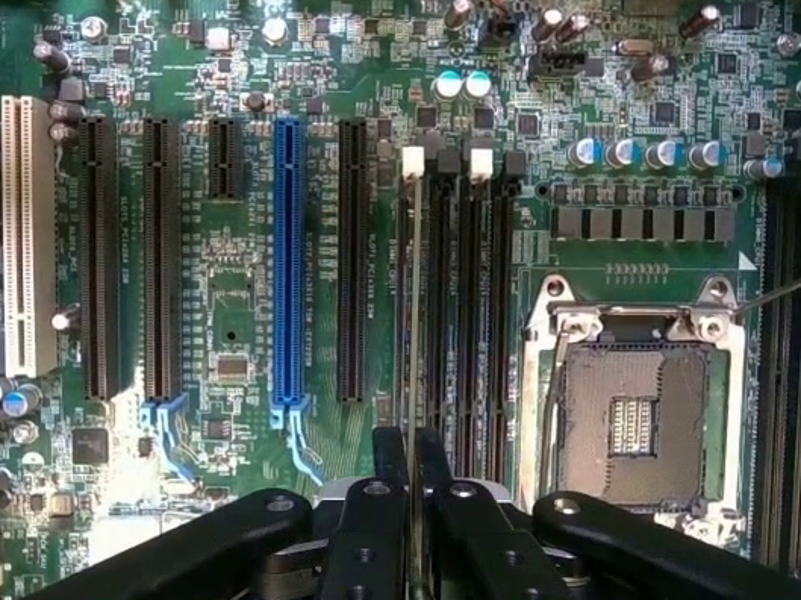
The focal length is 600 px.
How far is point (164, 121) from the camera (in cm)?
18.5
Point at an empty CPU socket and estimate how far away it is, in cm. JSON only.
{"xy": [633, 426], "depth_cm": 20.0}
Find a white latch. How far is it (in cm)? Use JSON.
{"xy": [414, 162], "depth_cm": 17.9}
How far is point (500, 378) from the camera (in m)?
0.197
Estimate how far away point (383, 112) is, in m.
0.195
